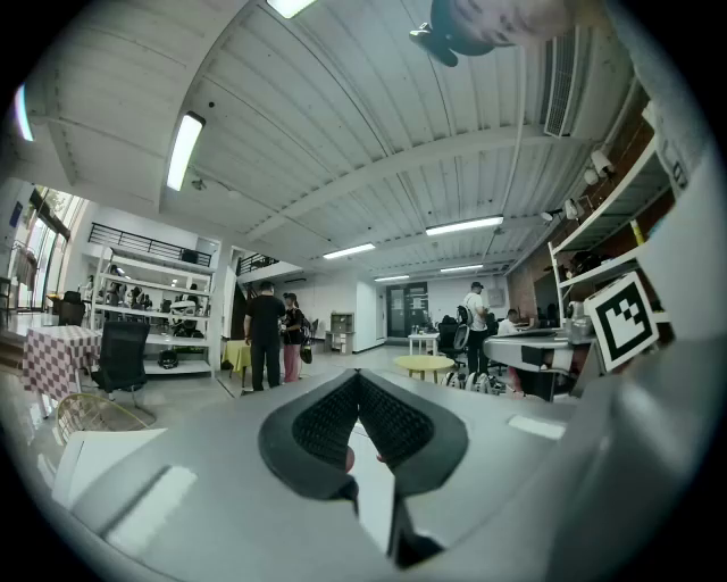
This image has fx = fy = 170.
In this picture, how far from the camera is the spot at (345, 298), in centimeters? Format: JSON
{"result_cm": 604.2}
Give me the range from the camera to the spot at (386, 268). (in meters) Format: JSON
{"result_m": 6.459}
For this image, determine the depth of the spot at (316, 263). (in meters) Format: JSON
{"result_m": 5.635}
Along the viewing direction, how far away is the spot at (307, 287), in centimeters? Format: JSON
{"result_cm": 682.3}
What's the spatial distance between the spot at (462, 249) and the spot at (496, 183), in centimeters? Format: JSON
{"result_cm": 274.8}
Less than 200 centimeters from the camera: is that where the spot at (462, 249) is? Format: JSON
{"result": false}
